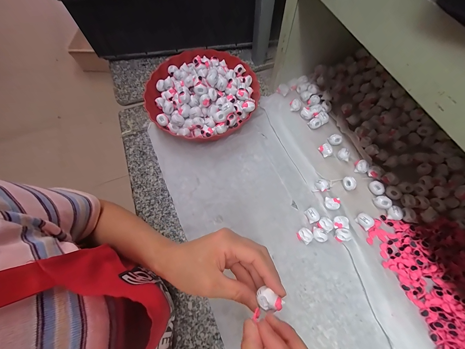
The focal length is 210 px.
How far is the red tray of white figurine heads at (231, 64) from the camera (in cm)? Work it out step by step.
Edges: (143, 95), (260, 95)
True span ≈ 26.1 cm
Span in pixels = 260 - 143 = 117 px
Distance from the camera = focal length * true span / span in pixels = 210 * 26.1 / 117 = 46.8 cm
